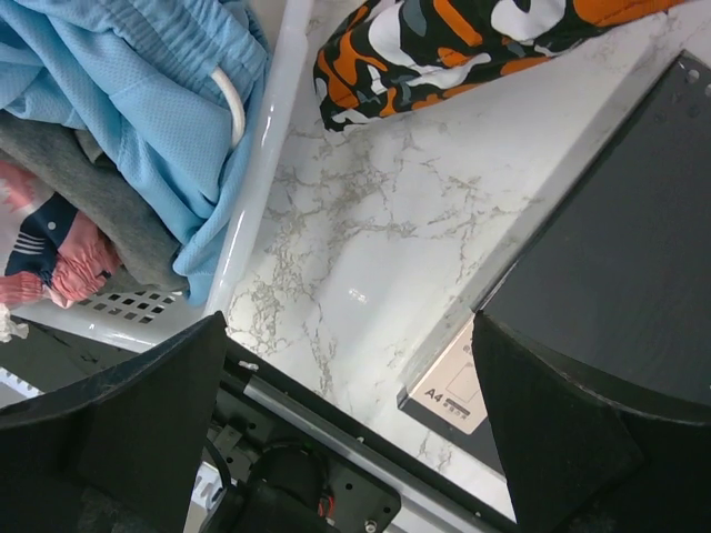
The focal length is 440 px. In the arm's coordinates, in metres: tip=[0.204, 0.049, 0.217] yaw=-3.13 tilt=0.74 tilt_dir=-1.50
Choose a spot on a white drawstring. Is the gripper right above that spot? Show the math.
White drawstring: at (230, 100)
Spot straight below the gripper: (363, 259)
Error right in the picture ≈ -0.062 m
Error up in the picture ≈ 0.094 m
Picture right, in the arm's axes = (cos(yaw), sin(yaw)) = (cos(-3.13), sin(-3.13)) = (-1.000, -0.012)
Picture up, in the arm's axes = (-sin(yaw), cos(yaw)) = (0.012, -1.000)
Move = error right * picture right + error up * picture up = -0.062 * (-1.000, -0.012) + 0.094 * (0.012, -1.000) = (0.063, -0.093) m
Goal = tip + move = (0.204, 0.049) + (0.063, -0.093) = (0.267, -0.044) m
Length of the move = sqrt(0.063^2 + (-0.093)^2) = 0.112 m
Lined up (within 0.02 m)? 0.112 >= 0.02, so no
